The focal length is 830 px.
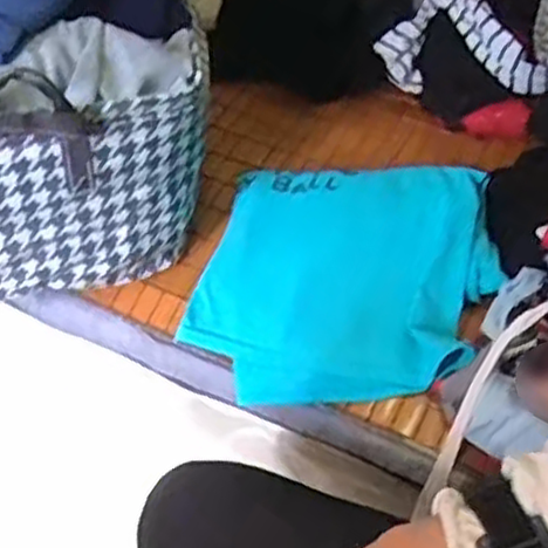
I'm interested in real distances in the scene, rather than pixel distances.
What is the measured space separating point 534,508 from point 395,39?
1.979 feet

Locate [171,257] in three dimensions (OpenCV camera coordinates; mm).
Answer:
(-94, -15, 763)

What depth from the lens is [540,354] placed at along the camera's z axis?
0.573 metres

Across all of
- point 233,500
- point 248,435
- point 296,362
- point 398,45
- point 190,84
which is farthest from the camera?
point 398,45

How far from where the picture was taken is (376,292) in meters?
0.711

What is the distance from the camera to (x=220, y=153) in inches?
33.86

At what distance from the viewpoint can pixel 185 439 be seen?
878 mm

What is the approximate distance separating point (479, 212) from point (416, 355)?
14.3 centimetres

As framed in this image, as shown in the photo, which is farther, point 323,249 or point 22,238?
point 323,249

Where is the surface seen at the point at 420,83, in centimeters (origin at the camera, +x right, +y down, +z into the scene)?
(15.5, -20.1, 88.3)

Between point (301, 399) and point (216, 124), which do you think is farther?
point (216, 124)

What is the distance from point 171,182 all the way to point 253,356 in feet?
0.529

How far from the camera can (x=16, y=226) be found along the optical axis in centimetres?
65.5

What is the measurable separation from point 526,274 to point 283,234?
0.211 m

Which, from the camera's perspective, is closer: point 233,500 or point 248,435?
point 233,500

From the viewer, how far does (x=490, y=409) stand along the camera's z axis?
24.11 inches

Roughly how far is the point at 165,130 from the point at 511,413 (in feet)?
1.097

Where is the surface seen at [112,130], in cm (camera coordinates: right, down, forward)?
(-12.1, -10.7, 62.4)

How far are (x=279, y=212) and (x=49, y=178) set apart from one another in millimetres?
222

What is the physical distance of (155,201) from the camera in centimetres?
69.2

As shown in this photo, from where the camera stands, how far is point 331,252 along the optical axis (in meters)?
0.734

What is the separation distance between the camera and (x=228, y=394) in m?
0.732

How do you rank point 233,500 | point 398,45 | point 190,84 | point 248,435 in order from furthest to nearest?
point 398,45, point 248,435, point 190,84, point 233,500
